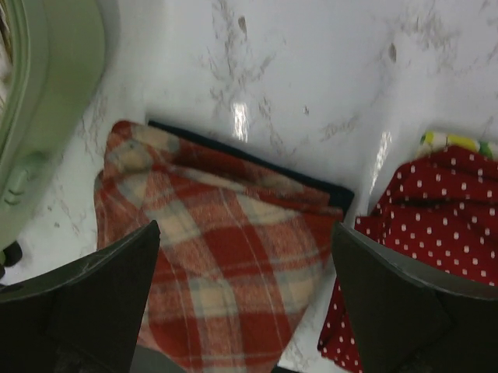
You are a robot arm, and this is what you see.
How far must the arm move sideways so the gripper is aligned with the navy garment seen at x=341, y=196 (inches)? right 3.4 inches
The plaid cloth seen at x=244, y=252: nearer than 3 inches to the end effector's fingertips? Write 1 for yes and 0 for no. 0
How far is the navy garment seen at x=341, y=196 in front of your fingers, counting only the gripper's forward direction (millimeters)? about 90 millimeters
